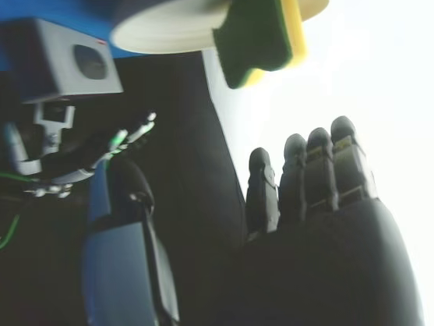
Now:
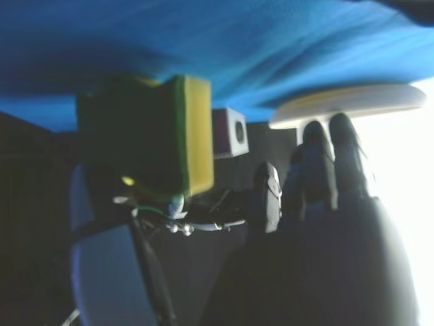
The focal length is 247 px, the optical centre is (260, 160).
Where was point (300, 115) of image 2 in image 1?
[132, 12]
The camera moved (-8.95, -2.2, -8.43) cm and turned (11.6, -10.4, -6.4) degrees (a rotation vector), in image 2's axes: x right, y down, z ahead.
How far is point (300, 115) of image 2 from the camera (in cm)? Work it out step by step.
Match in image 1: (132, 12)
Lens distortion: too large to triangulate
Depth by eye ~ 27.6 cm
